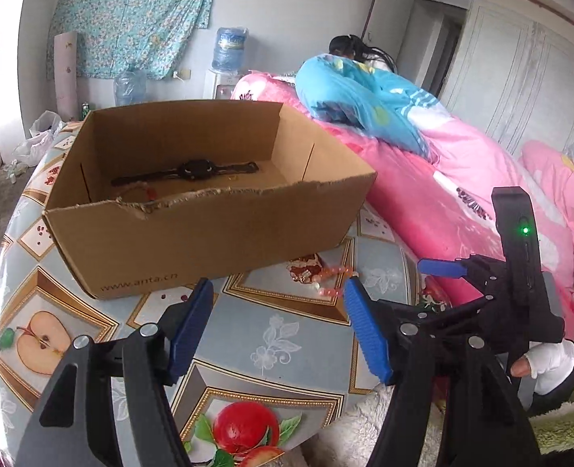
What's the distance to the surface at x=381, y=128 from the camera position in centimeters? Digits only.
53.6
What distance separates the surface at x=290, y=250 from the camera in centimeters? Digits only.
26.6
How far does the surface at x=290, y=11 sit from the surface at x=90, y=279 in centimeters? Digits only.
234.4
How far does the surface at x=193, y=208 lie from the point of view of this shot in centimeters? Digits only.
16.1
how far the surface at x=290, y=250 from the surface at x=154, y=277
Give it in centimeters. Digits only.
14.2
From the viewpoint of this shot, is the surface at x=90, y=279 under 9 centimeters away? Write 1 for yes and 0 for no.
0
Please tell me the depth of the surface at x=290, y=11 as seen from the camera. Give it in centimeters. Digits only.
147.9
